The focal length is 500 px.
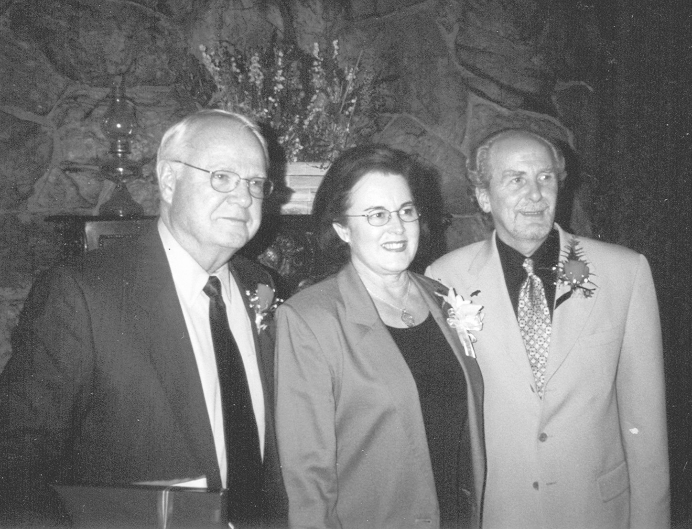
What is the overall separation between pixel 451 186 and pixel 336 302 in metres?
2.16

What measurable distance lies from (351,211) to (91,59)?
2476 millimetres

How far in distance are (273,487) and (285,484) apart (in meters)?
0.10

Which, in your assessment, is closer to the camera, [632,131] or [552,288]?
[552,288]

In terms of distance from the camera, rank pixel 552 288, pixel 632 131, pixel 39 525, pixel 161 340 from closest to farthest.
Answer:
pixel 39 525 < pixel 161 340 < pixel 552 288 < pixel 632 131

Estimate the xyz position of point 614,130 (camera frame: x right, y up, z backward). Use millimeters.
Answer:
(2052, 1025, -3832)

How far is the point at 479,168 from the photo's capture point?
7.82 feet

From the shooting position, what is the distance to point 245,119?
78.7 inches

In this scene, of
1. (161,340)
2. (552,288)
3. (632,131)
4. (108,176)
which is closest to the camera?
(161,340)

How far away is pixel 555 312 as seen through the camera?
6.90 ft

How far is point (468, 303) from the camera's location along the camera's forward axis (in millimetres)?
2090

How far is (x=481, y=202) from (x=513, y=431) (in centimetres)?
103

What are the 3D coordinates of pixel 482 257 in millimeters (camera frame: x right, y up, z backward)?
(642, 34, -2354)

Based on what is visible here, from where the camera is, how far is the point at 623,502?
2059mm

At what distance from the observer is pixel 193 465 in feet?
5.19

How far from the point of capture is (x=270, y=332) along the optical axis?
2062 millimetres

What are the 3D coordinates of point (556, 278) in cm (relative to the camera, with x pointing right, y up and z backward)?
(92, -6, -221)

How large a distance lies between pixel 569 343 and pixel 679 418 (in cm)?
181

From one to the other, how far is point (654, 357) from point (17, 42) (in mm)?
4011

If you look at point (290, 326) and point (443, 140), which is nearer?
point (290, 326)

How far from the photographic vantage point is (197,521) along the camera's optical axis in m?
1.10

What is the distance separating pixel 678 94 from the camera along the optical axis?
315 centimetres

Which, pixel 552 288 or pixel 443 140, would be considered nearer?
pixel 552 288
